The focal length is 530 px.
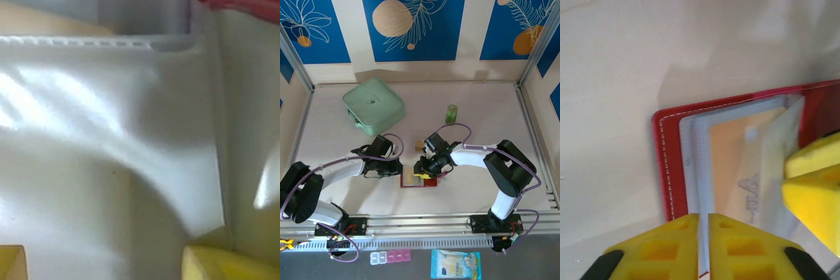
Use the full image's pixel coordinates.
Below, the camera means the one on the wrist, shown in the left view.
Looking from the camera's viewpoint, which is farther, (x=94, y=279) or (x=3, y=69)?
(x=94, y=279)

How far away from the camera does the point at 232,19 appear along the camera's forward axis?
0.066 m

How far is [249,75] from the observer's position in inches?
2.64

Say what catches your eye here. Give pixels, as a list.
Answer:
- clear sleeve [63, 149]

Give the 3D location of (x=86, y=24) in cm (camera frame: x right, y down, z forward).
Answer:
(-0.7, -1.6, 7.3)

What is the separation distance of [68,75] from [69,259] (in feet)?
0.149

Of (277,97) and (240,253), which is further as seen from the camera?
(240,253)

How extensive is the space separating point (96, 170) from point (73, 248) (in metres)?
0.024

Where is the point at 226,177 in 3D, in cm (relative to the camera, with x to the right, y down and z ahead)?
(1.2, 0.5, 7.9)

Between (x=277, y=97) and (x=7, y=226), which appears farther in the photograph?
(x=7, y=226)

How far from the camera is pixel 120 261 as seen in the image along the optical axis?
100 millimetres

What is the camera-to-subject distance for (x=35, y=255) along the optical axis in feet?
0.380

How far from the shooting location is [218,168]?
0.077 m

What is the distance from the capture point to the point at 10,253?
0.280 ft

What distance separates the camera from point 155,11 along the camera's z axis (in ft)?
0.219

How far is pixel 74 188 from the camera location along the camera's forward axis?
9.5 cm

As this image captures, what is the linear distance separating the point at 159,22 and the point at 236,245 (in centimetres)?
3.9
